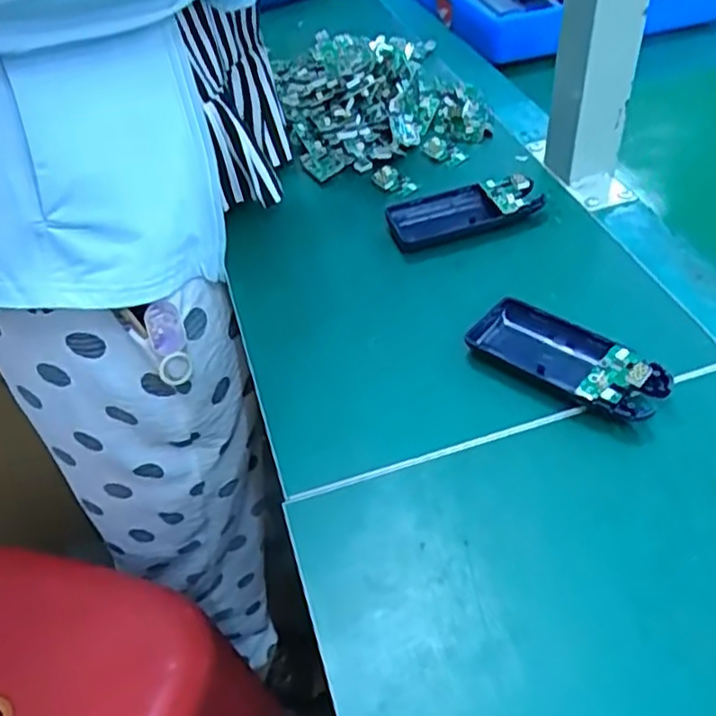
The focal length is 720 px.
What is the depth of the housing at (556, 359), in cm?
38.2
